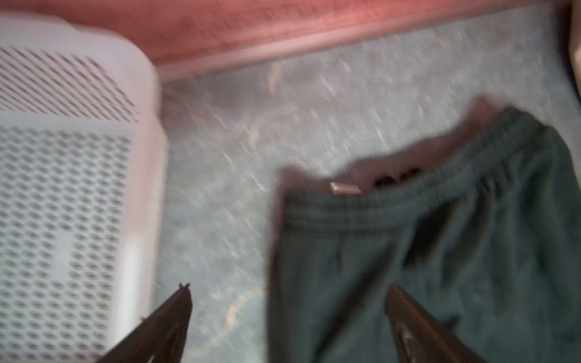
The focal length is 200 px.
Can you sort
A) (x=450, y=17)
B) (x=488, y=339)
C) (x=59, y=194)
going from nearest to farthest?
(x=59, y=194)
(x=488, y=339)
(x=450, y=17)

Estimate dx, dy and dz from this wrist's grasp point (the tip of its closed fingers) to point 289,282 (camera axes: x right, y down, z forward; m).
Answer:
(0.002, 0.056, 0.135)

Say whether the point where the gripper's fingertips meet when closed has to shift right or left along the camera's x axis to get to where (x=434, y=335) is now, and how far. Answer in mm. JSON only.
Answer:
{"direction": "right", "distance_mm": 48}

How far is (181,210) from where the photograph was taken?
24.1cm

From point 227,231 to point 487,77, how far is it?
1.350 ft

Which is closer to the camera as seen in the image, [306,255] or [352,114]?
[306,255]

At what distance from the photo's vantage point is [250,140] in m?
0.255

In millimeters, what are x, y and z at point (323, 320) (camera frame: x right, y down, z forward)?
(40, 150, 233)

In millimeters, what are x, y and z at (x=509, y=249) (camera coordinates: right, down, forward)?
(278, 82, 256)

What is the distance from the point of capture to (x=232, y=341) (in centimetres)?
23.7

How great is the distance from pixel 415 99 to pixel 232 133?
25.0cm

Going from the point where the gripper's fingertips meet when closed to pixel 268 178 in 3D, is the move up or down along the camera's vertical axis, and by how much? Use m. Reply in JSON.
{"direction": "up", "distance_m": 0.053}

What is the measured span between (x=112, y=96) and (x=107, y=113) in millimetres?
39

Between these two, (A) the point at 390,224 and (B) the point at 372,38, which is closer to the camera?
(A) the point at 390,224

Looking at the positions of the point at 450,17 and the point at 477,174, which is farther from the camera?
the point at 450,17

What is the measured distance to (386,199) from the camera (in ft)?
0.776

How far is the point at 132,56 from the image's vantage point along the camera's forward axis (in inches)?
5.73

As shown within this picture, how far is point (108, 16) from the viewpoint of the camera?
0.198 meters

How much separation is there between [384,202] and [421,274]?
0.288ft

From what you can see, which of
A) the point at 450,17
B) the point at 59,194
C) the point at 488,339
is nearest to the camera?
the point at 59,194

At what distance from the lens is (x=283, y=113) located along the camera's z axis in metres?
0.262

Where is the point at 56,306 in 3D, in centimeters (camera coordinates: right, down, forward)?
(-24.9, 12.7, 21.9)

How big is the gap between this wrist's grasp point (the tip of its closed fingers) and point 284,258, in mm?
143

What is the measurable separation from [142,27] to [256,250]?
0.262m

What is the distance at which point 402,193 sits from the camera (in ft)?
0.784

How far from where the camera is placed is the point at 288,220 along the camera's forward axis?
0.779 ft

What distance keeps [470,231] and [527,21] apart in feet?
1.044
